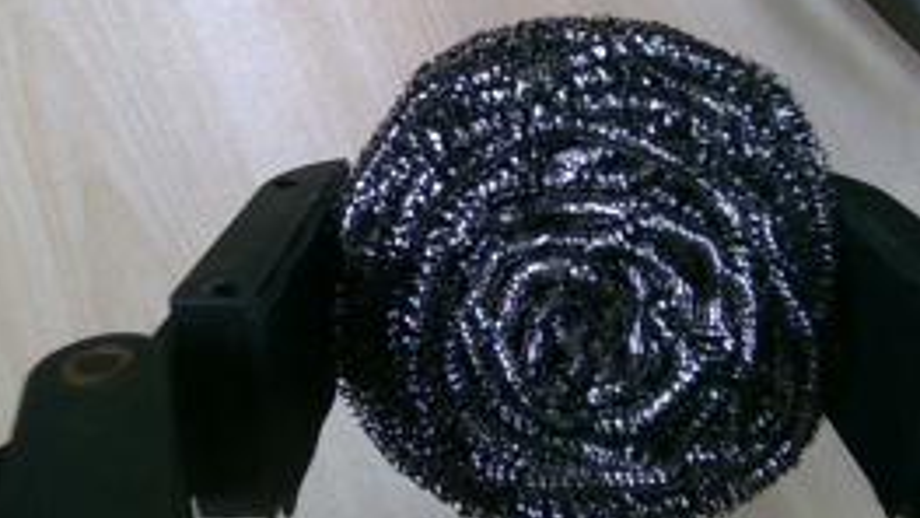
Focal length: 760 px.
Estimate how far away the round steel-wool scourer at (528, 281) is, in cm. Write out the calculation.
Actual size ≈ 4.3 cm
Endpoints: (348, 281), (830, 281)
Apparent size = 830 - 348 = 482 px
Distance from the camera = focal length × actual size / apparent size = 760 × 4.3 / 482 = 6.8 cm
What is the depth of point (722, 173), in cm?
6.3
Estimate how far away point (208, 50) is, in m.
0.176
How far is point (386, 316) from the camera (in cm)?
6.9
